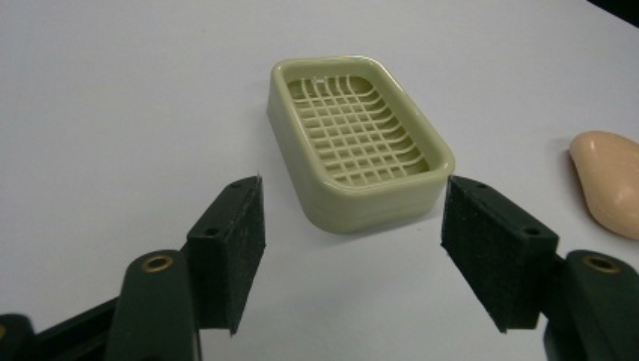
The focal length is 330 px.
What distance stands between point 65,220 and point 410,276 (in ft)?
0.579

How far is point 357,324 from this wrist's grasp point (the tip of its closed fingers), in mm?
70

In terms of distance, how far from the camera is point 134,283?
0.204 feet

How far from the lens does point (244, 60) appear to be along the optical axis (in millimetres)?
272

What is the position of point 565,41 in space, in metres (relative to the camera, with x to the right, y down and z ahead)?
(0.302, -0.171, 0.398)

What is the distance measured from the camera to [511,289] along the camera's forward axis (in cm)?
7.3

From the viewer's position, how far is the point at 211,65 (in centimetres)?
26.1

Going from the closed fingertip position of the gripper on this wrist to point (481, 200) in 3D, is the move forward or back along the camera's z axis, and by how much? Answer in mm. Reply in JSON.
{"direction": "back", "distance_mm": 28}

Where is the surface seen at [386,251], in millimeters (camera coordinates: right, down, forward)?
(36, 38, 176)

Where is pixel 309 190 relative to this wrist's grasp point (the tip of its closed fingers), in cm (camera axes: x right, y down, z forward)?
(-1.5, -0.2, 6.1)

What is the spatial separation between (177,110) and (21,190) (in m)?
0.095

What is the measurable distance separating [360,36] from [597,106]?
0.769 ft

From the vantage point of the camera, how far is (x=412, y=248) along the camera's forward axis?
7.07 inches

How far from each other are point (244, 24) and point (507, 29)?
312mm

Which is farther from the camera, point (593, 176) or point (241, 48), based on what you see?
point (241, 48)

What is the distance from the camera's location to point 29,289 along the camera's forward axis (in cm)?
14.0

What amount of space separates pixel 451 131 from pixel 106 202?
0.767 ft

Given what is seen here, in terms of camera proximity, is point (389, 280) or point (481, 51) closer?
point (389, 280)

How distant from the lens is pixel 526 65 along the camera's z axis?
0.340 meters

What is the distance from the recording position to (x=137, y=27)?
281 mm

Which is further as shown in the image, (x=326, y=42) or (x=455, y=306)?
(x=326, y=42)

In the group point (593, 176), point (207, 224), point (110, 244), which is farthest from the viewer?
point (593, 176)

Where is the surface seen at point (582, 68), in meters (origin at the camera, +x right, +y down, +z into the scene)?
(0.288, -0.124, 0.356)

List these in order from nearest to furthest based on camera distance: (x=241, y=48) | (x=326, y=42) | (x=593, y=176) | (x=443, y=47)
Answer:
(x=593, y=176) < (x=241, y=48) < (x=326, y=42) < (x=443, y=47)

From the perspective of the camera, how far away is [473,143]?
24.5 centimetres

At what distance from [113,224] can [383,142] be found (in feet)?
0.516

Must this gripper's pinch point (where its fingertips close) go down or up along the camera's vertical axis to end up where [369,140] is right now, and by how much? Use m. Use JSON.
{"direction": "up", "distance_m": 0.033}
